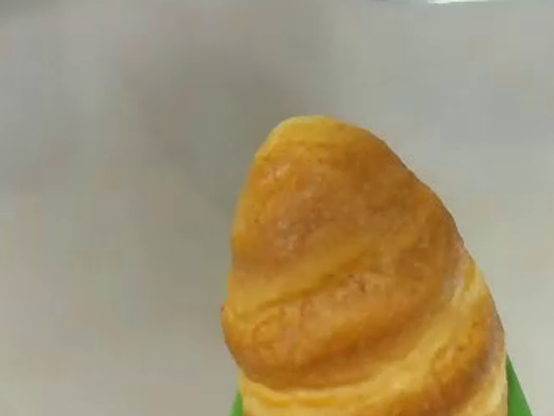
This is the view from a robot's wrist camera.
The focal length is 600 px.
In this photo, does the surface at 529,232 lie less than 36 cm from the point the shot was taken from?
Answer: yes
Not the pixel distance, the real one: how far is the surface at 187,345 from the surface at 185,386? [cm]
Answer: roughly 2.2 cm
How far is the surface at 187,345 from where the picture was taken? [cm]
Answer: roughly 24.8 cm
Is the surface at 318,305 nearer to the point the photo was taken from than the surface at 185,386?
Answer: yes
